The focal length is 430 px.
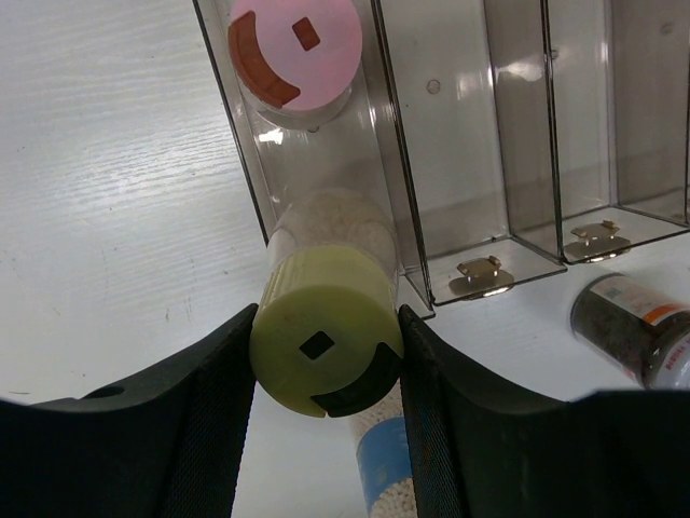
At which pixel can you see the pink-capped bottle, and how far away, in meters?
(297, 43), 0.145 meters

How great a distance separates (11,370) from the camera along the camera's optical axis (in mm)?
279

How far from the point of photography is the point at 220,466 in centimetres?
9.5

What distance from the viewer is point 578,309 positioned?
1.045 feet

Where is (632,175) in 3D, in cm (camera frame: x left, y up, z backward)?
(-20.3, 6.2, -29.6)

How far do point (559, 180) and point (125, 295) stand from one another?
30.1 centimetres

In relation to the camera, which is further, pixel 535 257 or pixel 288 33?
pixel 535 257

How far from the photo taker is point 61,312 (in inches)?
10.71

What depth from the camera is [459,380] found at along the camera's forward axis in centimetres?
8.2

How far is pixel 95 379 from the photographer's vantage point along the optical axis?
290 millimetres

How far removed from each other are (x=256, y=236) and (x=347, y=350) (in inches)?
6.64

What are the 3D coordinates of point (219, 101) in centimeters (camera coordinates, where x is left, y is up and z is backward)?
(7.4, 9.4, -24.7)

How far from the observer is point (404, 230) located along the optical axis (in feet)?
0.94

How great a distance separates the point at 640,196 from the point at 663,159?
2.9 cm

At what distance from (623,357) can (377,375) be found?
0.23 meters

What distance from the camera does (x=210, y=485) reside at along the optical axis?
3.50 inches

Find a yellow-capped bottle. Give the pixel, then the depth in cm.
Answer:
(323, 345), 12.1 cm

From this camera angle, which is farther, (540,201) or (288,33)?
(540,201)

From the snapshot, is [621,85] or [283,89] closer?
[283,89]
